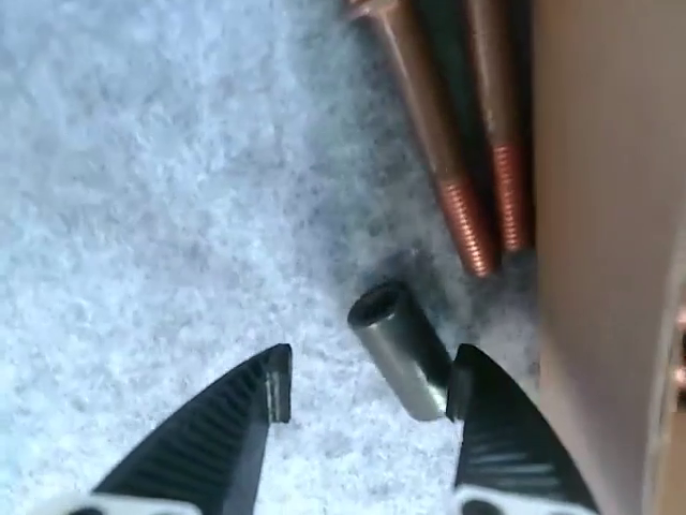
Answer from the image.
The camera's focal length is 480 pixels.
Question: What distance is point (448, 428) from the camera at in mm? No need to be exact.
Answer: 152 millimetres

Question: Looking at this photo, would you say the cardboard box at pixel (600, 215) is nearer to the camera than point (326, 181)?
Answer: yep

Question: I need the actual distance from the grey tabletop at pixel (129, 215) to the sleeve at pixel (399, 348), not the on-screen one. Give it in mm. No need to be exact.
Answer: 77 millimetres

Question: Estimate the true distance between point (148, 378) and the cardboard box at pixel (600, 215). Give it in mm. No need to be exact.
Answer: 133 millimetres

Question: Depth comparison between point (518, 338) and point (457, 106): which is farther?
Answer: point (518, 338)

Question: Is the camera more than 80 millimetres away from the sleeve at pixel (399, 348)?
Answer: yep

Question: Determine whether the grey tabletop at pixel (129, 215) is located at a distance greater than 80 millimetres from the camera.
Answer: yep

